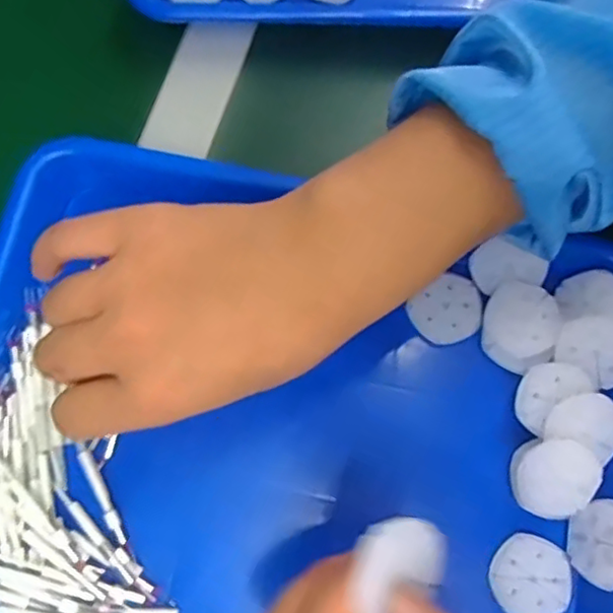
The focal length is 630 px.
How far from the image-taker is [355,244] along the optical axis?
9.67 inches

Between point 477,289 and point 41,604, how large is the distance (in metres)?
0.260

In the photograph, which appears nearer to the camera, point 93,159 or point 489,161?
point 489,161

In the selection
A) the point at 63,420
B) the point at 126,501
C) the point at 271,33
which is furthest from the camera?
the point at 271,33

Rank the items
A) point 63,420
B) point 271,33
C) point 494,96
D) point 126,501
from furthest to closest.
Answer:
point 271,33, point 126,501, point 63,420, point 494,96

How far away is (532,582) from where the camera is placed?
0.978 feet

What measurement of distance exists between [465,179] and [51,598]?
258 millimetres

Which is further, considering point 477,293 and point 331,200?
point 477,293

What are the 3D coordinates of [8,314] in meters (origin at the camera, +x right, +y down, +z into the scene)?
(-0.152, 0.004, 0.322)

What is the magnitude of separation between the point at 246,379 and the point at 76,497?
4.75 inches

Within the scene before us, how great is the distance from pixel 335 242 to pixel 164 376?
83 millimetres

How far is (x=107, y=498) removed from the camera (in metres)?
0.303

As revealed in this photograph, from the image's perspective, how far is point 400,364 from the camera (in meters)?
0.334

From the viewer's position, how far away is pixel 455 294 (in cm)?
33.5

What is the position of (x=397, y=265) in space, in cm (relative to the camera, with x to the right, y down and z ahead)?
(3.6, -1.6, 24.9)

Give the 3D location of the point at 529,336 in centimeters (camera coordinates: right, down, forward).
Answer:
(11.3, 1.5, 32.0)

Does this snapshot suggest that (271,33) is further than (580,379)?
Yes

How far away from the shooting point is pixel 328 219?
24.5 centimetres

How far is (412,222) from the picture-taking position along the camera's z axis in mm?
246

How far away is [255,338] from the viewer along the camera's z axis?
244 mm

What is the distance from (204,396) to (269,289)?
0.050 meters

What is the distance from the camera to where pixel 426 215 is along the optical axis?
24.6 centimetres

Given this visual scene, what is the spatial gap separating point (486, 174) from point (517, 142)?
16 millimetres
